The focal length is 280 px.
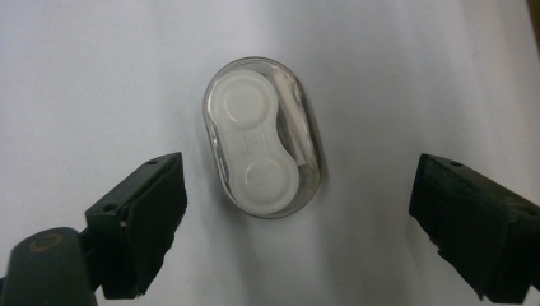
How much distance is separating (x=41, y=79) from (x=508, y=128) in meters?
0.218

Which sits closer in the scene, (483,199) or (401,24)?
(483,199)

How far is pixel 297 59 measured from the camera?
0.420 feet

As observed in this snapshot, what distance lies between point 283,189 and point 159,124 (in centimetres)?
6.2

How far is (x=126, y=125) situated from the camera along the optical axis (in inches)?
4.74

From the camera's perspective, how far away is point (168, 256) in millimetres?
121

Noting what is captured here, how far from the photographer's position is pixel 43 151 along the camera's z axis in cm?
11.7

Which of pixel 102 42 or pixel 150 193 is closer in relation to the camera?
pixel 150 193

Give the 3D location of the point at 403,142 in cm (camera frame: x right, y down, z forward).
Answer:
(6.4, -0.5, 13.2)

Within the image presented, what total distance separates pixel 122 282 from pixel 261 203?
2.14 inches

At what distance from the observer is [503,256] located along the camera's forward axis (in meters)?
0.060

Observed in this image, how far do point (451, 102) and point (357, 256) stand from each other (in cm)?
8.8

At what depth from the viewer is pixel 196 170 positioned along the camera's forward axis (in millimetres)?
123

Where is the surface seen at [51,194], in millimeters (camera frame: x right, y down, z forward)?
(-93, 18, 117)

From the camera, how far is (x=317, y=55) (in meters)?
0.129

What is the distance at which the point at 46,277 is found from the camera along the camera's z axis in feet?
0.164

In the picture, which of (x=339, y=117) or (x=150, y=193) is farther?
(x=339, y=117)
